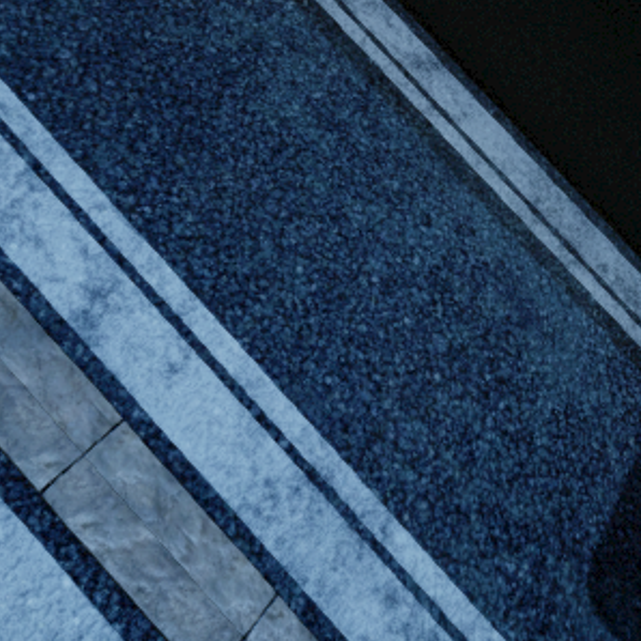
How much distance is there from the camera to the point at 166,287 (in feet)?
13.8

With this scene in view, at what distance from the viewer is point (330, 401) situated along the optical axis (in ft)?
14.6

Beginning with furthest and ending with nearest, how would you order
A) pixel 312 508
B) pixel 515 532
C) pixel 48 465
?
pixel 515 532 > pixel 312 508 > pixel 48 465

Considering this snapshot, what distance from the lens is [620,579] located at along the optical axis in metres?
5.01

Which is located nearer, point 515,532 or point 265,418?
point 265,418

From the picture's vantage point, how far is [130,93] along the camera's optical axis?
14.9 feet

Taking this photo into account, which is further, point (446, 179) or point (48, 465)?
point (446, 179)

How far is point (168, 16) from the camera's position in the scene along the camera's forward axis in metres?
4.94

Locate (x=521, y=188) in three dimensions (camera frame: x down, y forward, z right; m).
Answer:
(-1.20, 6.06, 1.77)

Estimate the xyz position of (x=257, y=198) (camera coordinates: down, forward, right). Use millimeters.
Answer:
(-870, 4727, -446)

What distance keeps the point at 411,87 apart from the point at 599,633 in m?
4.32

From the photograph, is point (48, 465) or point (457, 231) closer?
point (48, 465)

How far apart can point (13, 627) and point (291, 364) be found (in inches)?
79.2

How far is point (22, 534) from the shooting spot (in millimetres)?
3441

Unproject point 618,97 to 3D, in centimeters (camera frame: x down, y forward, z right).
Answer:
(-187, 564, 247)

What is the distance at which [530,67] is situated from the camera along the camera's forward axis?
5.92 meters

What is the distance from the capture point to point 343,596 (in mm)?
4074

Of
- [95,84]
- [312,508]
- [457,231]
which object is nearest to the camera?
[312,508]

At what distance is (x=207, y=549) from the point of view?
3776 mm

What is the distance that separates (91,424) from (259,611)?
1322mm

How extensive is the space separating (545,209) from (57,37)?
4.23 metres

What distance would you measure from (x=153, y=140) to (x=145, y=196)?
0.45 m

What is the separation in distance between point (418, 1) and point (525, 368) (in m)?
3.47
